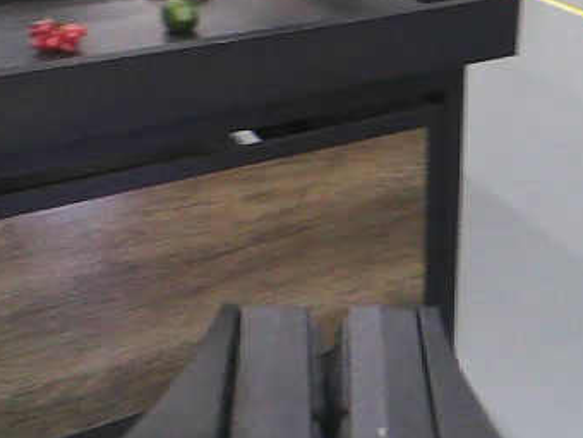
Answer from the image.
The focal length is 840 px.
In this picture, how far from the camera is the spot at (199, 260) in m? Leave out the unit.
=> 1.29
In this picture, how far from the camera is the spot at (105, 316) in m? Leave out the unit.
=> 1.27
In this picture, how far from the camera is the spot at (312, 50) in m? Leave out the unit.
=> 1.13
